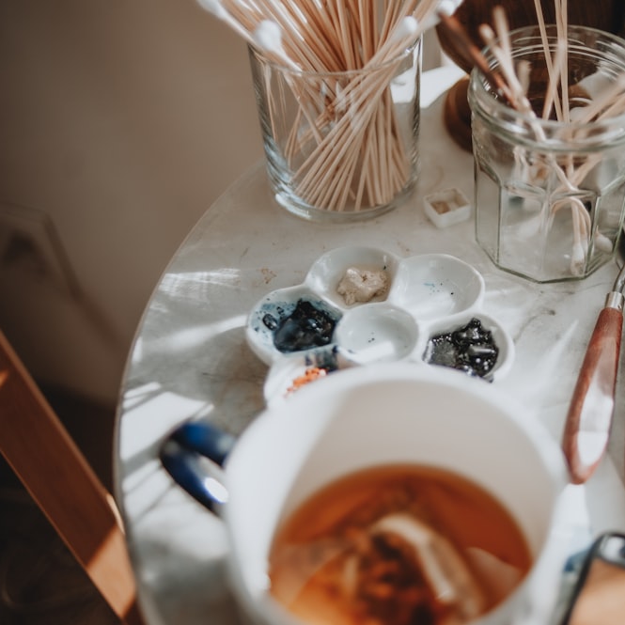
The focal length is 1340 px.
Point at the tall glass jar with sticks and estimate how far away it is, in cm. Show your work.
Pixel: (554, 148)
Edges: (545, 281), (562, 23)
Apparent size = √((562 - 545)² + (281 - 23)²) = 259 px
Actual size ≈ 12.0 cm
Depth = focal length × actual size / apparent size = 1340 × 12.0 / 259 = 62.1 cm
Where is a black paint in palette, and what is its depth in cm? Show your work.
Pixel: (464, 350)
Edges: (426, 349), (499, 351)
Apparent size = √((499 - 426)² + (351 - 349)²) = 73 px
Actual size ≈ 3.2 cm
Depth = focal length × actual size / apparent size = 1340 × 3.2 / 73 = 58.7 cm
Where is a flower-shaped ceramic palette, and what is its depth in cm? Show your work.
Pixel: (378, 317)
Edges: (246, 322), (502, 326)
Apparent size = √((502 - 246)² + (326 - 322)²) = 256 px
Actual size ≈ 11.4 cm
Depth = focal length × actual size / apparent size = 1340 × 11.4 / 256 = 59.7 cm
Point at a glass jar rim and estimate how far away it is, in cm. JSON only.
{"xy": [553, 126], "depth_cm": 56.7}
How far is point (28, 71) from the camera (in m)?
0.83
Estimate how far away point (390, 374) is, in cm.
47.9
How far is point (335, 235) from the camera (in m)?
0.66
